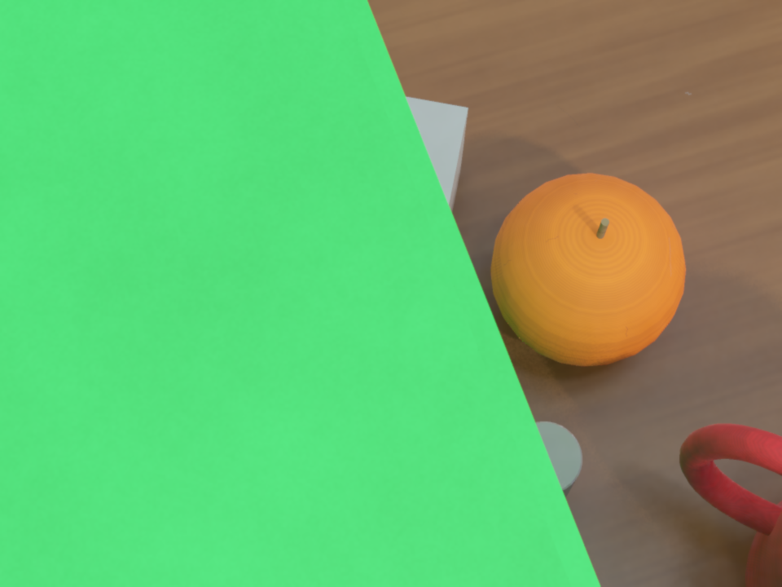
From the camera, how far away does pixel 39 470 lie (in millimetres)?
211

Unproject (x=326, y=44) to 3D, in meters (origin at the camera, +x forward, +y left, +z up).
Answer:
(0.237, 0.011, 0.042)

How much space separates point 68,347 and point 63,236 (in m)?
0.019

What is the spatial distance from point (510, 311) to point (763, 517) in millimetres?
100

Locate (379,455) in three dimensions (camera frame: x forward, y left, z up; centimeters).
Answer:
(21.2, 0.2, -2.4)

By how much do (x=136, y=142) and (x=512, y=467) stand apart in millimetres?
80

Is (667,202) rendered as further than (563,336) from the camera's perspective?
Yes

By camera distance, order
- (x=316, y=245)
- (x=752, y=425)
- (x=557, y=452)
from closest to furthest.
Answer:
(x=316, y=245)
(x=557, y=452)
(x=752, y=425)

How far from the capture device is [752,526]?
0.434m

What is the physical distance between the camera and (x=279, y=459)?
0.212 metres

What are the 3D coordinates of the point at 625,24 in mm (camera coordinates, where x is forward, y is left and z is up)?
(524, -87, 100)

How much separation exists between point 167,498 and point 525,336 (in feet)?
0.828

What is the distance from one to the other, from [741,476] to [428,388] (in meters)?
0.275

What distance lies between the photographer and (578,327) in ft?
1.423

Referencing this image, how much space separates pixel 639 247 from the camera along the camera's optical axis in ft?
1.417

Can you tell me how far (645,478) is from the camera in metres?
0.463

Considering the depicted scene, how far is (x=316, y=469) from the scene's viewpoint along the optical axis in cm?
21.1

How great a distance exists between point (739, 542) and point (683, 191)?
125mm

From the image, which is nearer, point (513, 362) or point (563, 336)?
point (563, 336)

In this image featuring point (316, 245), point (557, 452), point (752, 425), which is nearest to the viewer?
point (316, 245)

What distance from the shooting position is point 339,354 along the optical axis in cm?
21.8

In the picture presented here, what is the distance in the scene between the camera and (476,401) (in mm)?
215
